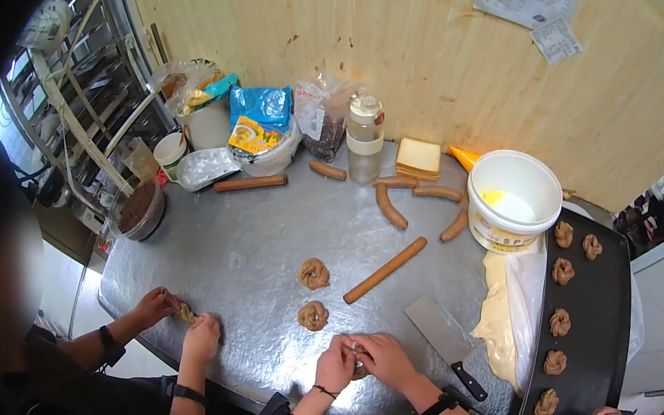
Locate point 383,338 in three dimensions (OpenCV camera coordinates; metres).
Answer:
(0.095, 0.257, 0.473)

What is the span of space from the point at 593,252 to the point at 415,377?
62.8cm

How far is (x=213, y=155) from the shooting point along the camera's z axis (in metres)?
0.822

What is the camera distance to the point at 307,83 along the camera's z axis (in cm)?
65.4

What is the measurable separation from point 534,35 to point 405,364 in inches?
29.30

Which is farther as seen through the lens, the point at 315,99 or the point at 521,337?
the point at 315,99

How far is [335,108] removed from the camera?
71.5 centimetres

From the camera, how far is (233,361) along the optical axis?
53.1 cm

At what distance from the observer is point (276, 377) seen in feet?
1.657

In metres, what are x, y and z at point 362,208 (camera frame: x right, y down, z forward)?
(0.079, 0.002, 0.695)

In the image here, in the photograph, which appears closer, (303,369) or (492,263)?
(303,369)

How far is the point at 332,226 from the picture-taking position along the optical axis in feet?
2.215

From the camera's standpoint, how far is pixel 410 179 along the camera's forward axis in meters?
0.714

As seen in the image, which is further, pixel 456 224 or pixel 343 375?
pixel 456 224

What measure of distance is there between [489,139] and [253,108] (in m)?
0.704

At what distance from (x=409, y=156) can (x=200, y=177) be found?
0.681m

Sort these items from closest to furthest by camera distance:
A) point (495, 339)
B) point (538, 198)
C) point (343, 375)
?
point (343, 375)
point (495, 339)
point (538, 198)

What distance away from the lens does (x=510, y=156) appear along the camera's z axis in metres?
0.590

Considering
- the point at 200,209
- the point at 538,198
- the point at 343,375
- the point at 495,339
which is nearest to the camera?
the point at 343,375

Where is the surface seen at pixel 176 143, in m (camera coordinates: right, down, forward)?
(-0.523, -0.217, 0.762)

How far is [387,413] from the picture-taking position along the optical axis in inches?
17.23

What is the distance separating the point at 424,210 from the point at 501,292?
0.970 feet

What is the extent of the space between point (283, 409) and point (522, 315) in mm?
547
